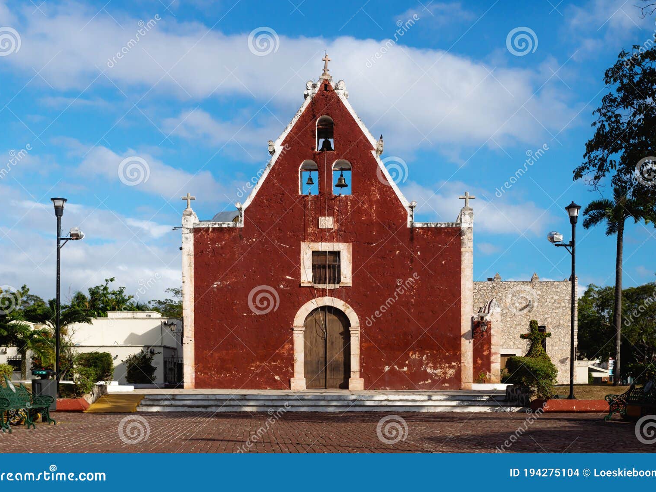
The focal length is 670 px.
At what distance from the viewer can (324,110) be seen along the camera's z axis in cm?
2173

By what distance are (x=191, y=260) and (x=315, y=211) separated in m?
4.21

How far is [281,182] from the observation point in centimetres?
2153

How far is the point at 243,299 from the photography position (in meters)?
21.1

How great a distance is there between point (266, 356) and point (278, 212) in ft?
15.0

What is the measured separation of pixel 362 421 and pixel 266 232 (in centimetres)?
841

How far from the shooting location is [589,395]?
2183cm

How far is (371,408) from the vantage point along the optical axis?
17547 millimetres

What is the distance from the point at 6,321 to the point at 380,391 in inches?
730

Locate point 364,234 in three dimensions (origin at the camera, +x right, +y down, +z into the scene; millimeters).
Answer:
(1168, -379, 21390)

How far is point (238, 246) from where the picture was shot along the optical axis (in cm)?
2130

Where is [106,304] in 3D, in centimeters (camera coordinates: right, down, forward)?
(-1601, 424, 4841)

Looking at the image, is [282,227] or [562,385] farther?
[562,385]

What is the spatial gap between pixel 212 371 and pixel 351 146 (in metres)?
8.39

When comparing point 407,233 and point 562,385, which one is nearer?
point 407,233

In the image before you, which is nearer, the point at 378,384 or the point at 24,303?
the point at 378,384

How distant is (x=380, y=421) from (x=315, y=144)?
9.91 metres

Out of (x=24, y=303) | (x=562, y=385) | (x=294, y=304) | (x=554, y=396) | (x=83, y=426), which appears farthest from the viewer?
(x=24, y=303)

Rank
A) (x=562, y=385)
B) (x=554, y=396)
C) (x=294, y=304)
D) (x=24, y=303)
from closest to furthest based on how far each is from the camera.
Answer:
(x=554, y=396) → (x=294, y=304) → (x=562, y=385) → (x=24, y=303)

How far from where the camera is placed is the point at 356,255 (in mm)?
21312

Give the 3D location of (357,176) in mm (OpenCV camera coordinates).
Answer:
(941, -2236, 21546)

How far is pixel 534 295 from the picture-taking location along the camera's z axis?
33.1 meters

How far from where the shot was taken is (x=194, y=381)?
822 inches
